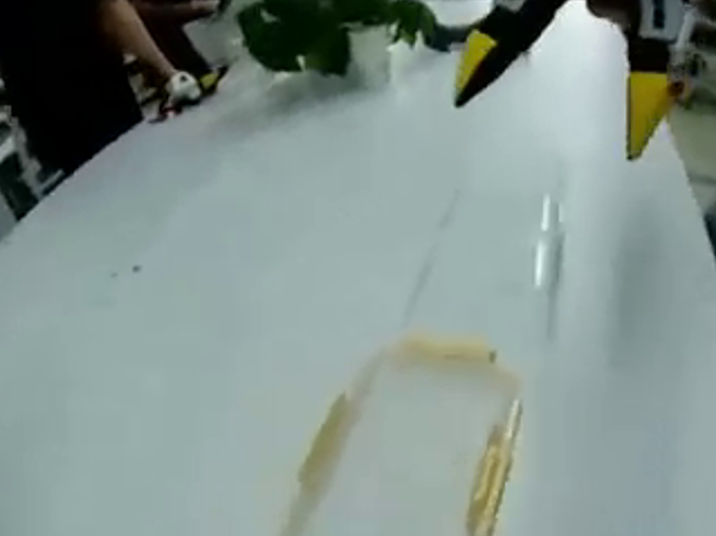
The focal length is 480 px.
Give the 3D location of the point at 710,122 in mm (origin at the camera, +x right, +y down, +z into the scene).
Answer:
(2147, -1031, 2306)

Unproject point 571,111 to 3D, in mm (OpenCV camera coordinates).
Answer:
(301, -241, 624)

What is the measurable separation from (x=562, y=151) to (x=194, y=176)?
524 mm

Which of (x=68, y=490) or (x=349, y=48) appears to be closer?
(x=68, y=490)

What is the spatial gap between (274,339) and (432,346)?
0.126 m

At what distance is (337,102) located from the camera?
2.686 ft

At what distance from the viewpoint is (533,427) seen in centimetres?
26.1

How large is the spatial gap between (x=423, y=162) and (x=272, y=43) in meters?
0.457

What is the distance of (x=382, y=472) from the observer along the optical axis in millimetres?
262

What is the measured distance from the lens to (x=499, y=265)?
384 mm

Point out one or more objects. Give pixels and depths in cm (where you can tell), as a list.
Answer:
- white table [147,339]: 41.3 cm
- clear plastic food container [398,498]
- potted plant [315,14]: 75.0 cm

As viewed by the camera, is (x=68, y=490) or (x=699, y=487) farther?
(x=68, y=490)

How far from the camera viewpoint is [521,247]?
0.396m

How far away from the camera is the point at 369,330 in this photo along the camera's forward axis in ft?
1.171

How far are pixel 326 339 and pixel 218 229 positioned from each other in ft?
0.818

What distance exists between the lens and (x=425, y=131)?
2.082 ft

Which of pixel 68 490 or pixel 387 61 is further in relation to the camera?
pixel 387 61

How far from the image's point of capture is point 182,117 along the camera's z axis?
1032 mm
